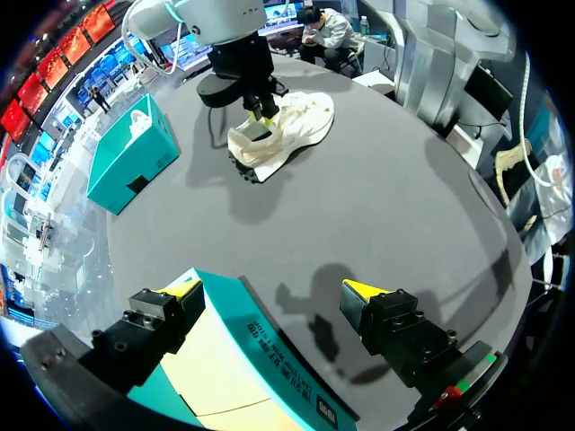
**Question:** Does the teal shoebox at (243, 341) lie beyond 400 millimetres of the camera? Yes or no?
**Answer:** no

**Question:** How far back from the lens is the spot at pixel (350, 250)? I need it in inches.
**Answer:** approx. 11.9 inches

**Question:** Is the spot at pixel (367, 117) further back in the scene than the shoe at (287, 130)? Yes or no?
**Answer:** yes

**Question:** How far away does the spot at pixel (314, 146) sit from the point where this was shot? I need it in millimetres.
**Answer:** approx. 401 millimetres

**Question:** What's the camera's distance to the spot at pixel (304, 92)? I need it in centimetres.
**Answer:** approx. 49.7 centimetres

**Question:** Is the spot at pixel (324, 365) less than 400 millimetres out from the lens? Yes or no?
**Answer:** yes

